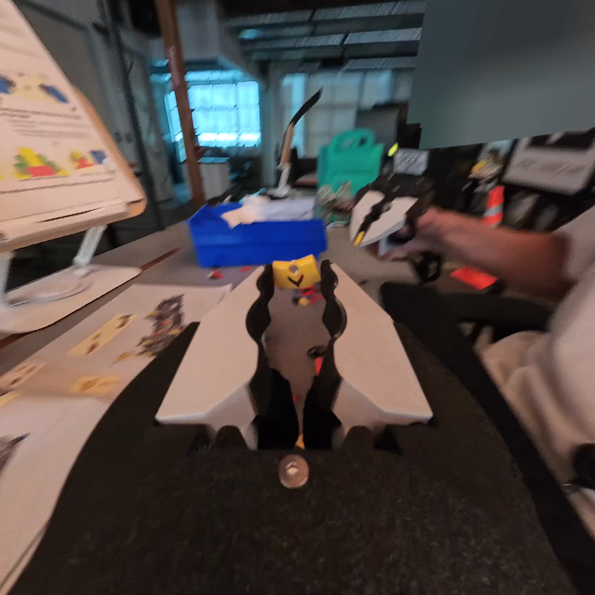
Q: Of the two, the spot at <518, 421> and the spot at <353, 221>, which one is farther back? Answer in a sentence.
A: Of the spot at <518, 421> and the spot at <353, 221>, the camera is farther from the spot at <353, 221>.
Q: Relative to the camera, is the spot at <384, 246> nearer than the spot at <163, 388>?
A: No.
Q: Which one is closer up, the spot at <283, 343> or the spot at <344, 164>? Answer in a sentence.
A: Between the spot at <344, 164> and the spot at <283, 343>, the nearer to the camera turns out to be the spot at <283, 343>.
Q: From where this photo was taken, how far away is the spot at <25, 225> in cm? Answer in a sentence.
A: The depth of the spot at <25, 225> is 32.0 cm.
